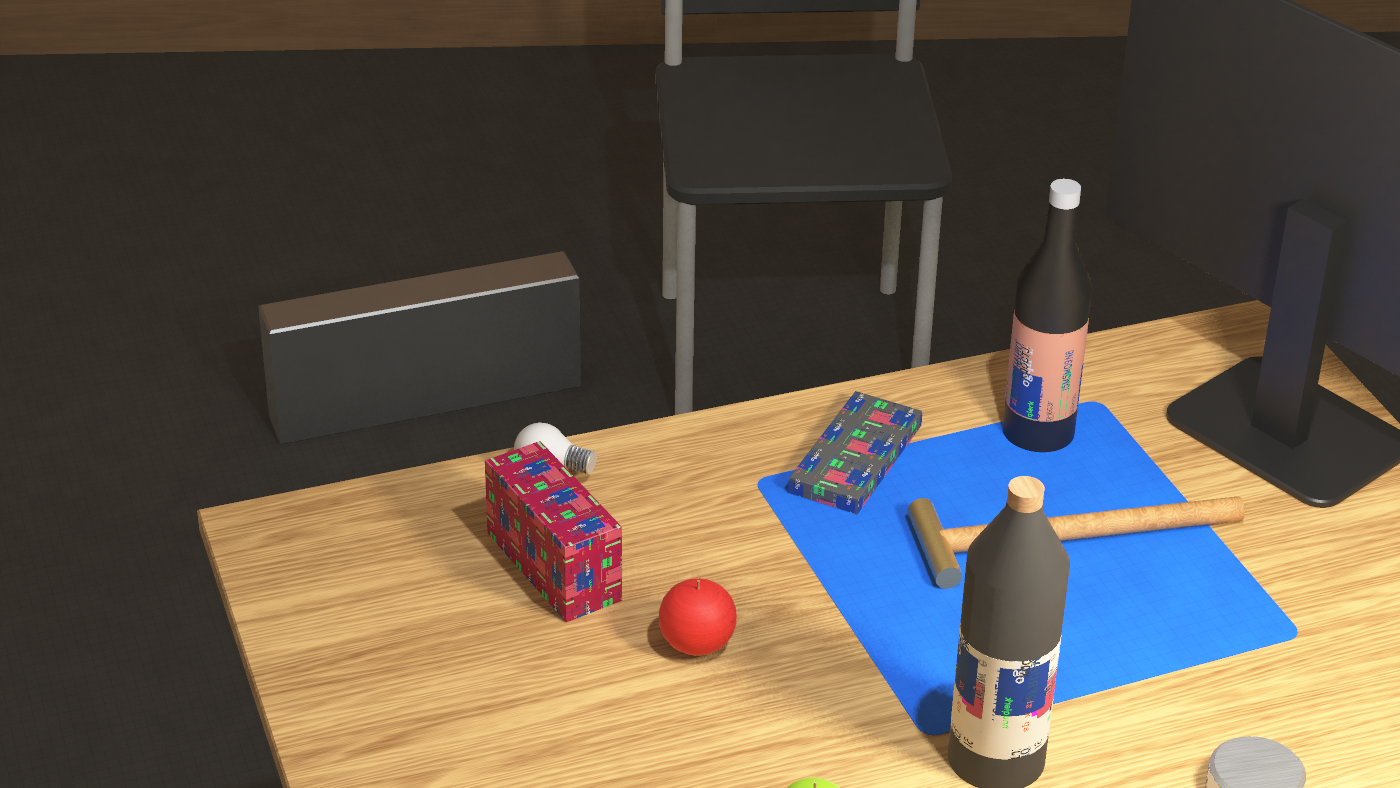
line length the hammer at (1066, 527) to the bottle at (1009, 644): 0.39m
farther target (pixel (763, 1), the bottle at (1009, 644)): pixel (763, 1)
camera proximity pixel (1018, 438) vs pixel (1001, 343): pixel (1018, 438)
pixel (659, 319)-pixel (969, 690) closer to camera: pixel (969, 690)
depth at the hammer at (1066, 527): 2.67m
